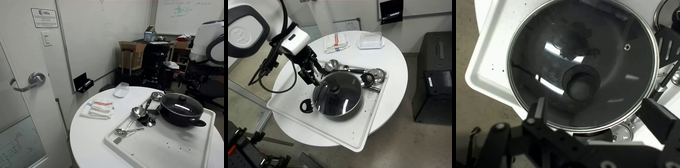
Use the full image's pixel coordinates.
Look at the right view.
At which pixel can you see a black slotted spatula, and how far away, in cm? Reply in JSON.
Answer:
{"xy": [670, 47], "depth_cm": 32.0}

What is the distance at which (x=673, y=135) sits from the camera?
99mm

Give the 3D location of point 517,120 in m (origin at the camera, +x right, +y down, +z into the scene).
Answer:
(-0.422, 0.303, 1.419)

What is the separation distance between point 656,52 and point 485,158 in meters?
0.272

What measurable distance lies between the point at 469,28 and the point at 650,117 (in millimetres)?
1232

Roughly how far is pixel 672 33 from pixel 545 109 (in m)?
0.285

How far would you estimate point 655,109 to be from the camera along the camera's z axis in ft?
0.460

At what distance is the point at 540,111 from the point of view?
13.0 cm

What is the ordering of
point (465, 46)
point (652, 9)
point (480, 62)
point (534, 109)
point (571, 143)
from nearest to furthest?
point (571, 143) < point (534, 109) < point (652, 9) < point (480, 62) < point (465, 46)

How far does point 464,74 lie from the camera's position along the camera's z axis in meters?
1.226

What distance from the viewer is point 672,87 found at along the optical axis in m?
0.387

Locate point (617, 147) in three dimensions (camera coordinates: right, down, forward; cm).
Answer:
(2.7, 3.5, 9.6)

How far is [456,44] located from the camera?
112.9 cm

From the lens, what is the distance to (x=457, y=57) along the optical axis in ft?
3.832

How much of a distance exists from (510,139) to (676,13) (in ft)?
1.208

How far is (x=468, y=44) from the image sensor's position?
1127mm

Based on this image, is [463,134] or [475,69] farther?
[463,134]

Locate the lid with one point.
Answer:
(609, 58)

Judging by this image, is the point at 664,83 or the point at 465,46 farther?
the point at 465,46
